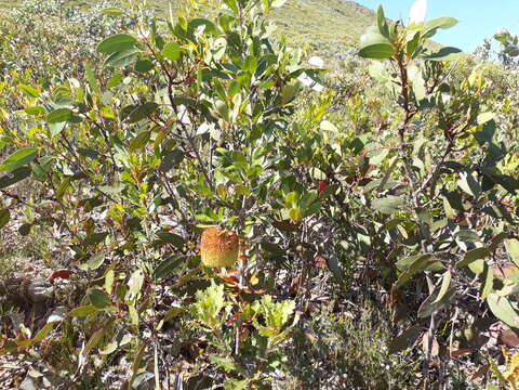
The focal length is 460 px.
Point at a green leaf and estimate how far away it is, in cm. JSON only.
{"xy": [444, 54], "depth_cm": 89.2}
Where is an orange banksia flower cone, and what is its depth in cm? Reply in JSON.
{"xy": [218, 247], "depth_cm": 96.4}
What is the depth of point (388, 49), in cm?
86.0
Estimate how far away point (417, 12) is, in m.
0.859
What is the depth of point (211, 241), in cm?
97.0
